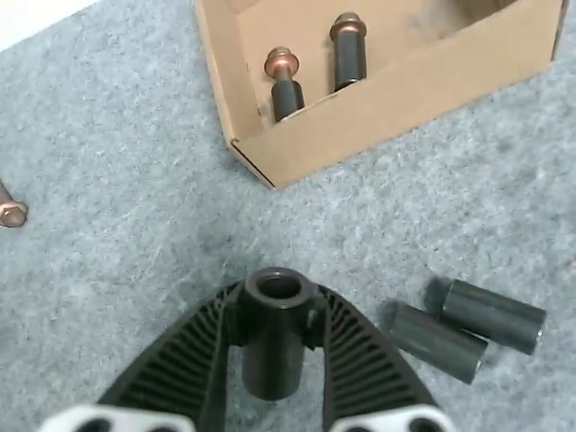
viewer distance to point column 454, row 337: 6.1 inches
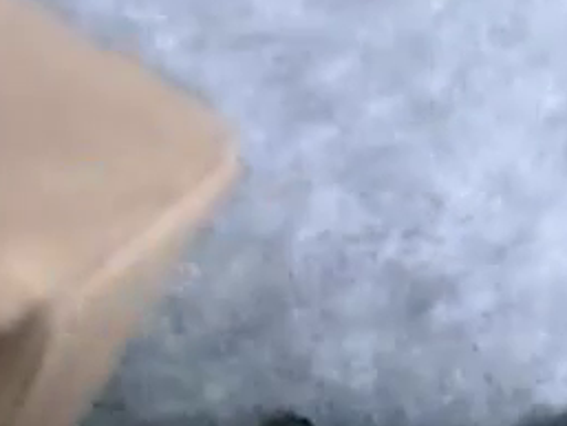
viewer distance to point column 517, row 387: 4.3 inches
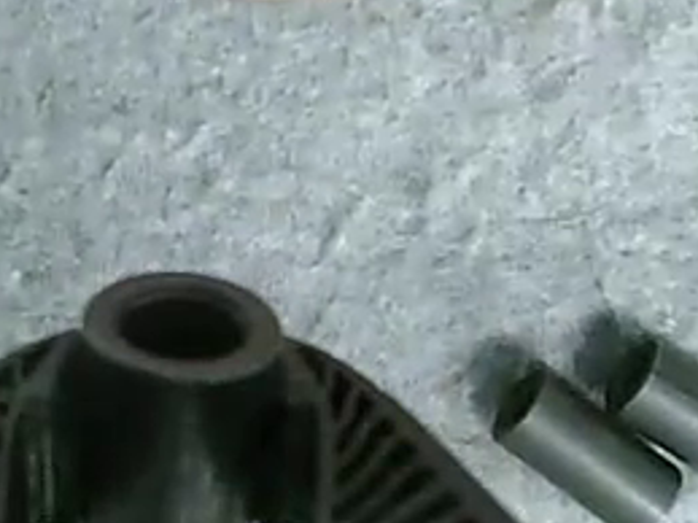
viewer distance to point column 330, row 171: 10.0 inches
